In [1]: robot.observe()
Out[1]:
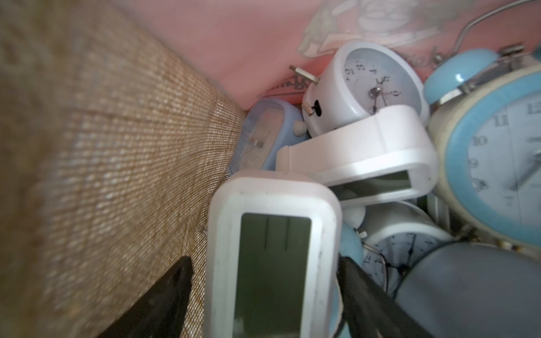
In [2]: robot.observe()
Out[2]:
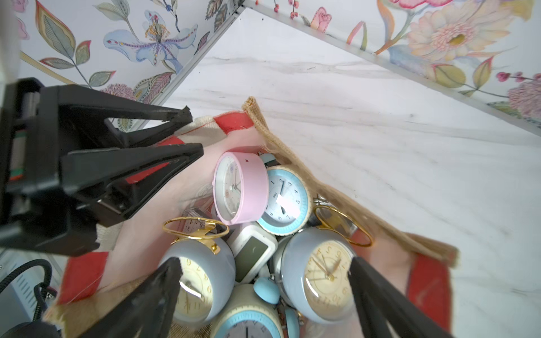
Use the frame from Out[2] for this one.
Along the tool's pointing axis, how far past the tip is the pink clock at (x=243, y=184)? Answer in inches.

4.2

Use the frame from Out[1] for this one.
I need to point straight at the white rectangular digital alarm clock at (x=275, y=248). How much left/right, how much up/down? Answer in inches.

0.1 to the right, 1.1 up

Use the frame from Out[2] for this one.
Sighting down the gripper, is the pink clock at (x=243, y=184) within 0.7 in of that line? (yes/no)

No

